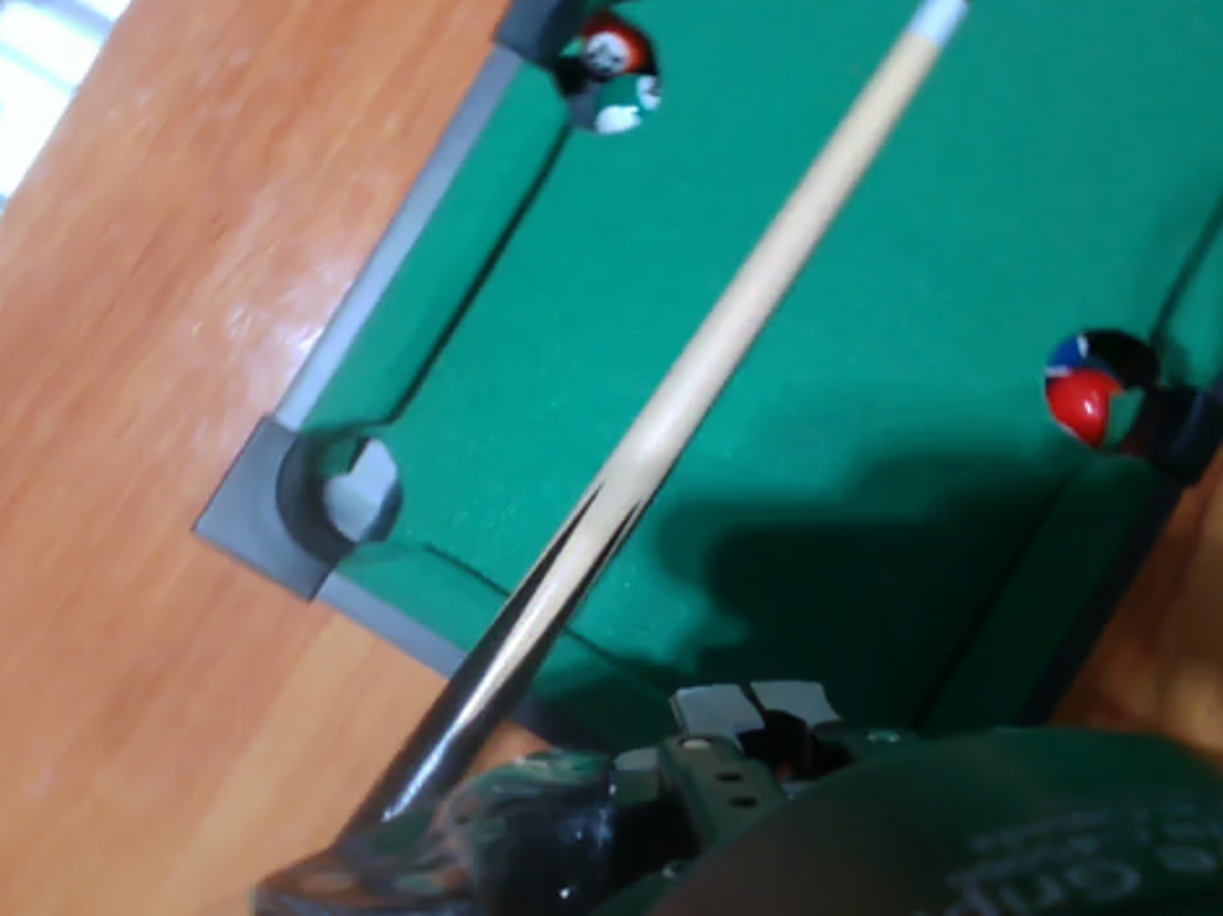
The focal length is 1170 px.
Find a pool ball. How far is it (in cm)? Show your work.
Pixel: (615, 53)
Endpoints: (582, 62), (637, 34)
Size in the image = sqrt((637 - 582)^2 + (62 - 34)^2) = 62 px
Real size: about 2.0 cm
Depth = focal length * real size / size in the image = 1170 * 2.0 / 62 = 37.7 cm
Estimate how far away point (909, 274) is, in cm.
34.7
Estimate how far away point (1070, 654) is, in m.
0.33
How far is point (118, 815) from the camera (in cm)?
39.5
